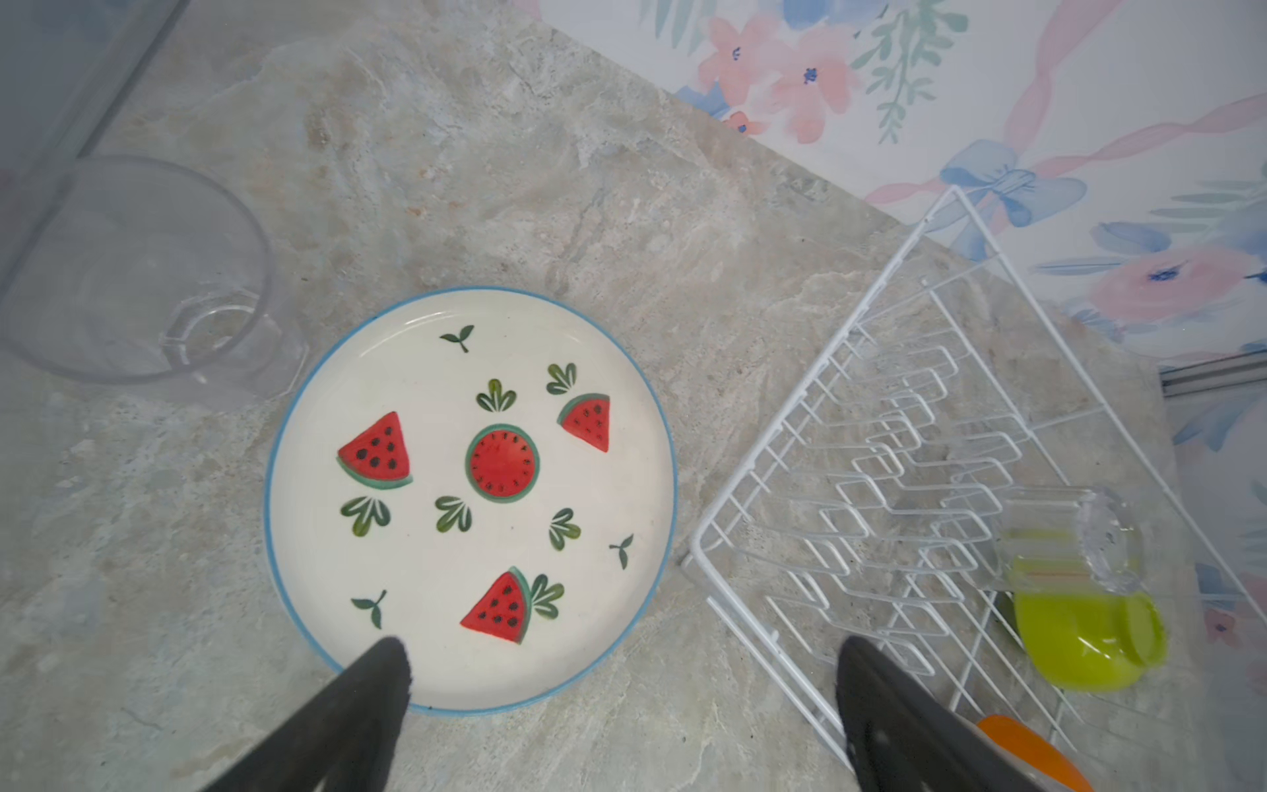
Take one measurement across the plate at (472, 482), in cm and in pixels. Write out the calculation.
True span ≈ 20.4 cm
Edges: (289, 411), (654, 586)
Span in the image = √((654 − 289)² + (586 − 411)²) = 405 px
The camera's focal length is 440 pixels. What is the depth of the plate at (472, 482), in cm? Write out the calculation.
Depth = focal length × true span / span in the image = 440 × 20.4 / 405 = 22.2 cm
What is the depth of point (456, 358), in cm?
25.1
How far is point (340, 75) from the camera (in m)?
0.295
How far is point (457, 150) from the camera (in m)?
0.314
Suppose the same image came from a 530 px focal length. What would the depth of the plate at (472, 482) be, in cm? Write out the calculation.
Depth = focal length × true span / span in the image = 530 × 20.4 / 405 = 26.7 cm
